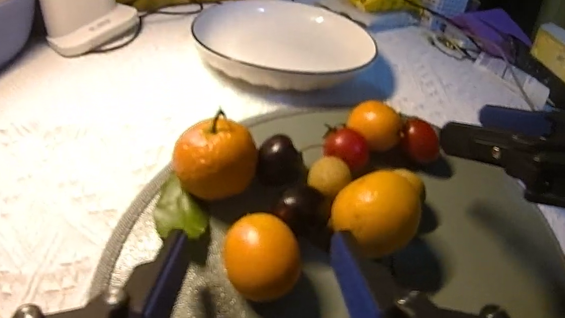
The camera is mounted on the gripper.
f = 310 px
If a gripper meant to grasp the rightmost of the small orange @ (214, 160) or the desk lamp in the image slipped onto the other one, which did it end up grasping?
The desk lamp
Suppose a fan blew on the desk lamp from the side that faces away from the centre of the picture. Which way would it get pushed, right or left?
Right
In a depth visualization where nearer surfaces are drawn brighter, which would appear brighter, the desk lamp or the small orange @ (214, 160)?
The small orange
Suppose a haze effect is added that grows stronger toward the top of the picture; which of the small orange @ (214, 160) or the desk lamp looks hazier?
The desk lamp
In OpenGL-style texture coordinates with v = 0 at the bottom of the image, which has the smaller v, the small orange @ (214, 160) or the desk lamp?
The small orange
